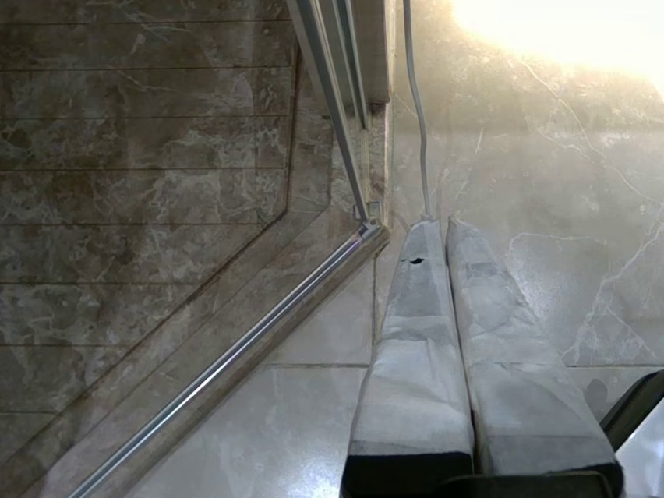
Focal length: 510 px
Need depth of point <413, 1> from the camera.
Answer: About 64.7 cm.
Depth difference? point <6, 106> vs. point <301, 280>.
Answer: About 11.6 cm.
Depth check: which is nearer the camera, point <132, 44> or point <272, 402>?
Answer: Point <272, 402>.
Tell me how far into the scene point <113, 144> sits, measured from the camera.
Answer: About 65.6 cm.
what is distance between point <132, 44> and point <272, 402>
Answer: About 49.0 cm.
